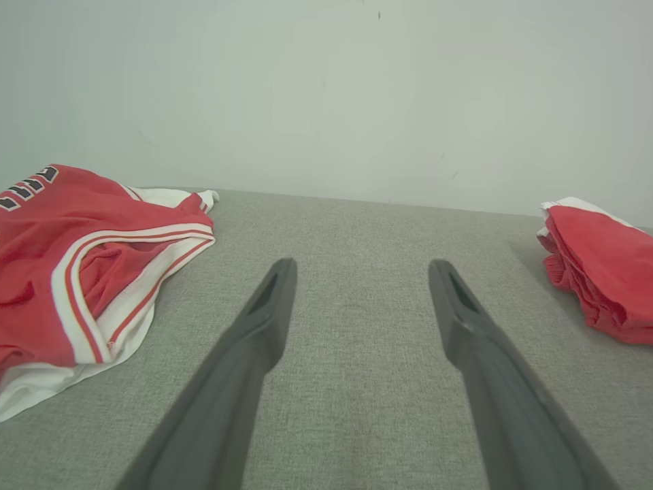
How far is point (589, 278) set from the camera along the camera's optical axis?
10.00 inches

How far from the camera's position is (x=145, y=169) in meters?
0.644

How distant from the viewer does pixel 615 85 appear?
538 millimetres

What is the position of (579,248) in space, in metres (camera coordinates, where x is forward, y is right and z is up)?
(0.274, 0.227, -0.002)

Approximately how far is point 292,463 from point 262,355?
128 mm

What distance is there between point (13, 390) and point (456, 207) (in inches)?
26.34

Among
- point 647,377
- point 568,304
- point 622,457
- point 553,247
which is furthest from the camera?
point 553,247

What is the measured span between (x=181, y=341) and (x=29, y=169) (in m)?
0.664

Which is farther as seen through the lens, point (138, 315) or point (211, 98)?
point (211, 98)

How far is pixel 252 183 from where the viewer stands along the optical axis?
65.1 cm

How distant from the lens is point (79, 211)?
286mm

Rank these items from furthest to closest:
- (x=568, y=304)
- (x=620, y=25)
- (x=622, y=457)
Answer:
(x=620, y=25)
(x=568, y=304)
(x=622, y=457)

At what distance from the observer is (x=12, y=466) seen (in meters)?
0.164

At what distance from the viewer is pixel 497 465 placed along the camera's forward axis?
0.058m

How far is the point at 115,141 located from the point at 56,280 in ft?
1.630

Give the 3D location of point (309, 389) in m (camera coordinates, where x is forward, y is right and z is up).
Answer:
(0.203, -0.010, -0.091)

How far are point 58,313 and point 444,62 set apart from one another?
1.987ft

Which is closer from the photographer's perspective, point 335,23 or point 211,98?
point 335,23

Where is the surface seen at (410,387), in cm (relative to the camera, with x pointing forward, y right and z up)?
(20.4, 5.4, -9.2)

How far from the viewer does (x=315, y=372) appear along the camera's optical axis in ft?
0.695

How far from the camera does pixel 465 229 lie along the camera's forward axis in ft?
1.303

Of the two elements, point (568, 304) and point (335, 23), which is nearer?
point (568, 304)

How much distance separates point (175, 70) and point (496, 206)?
2.116 feet
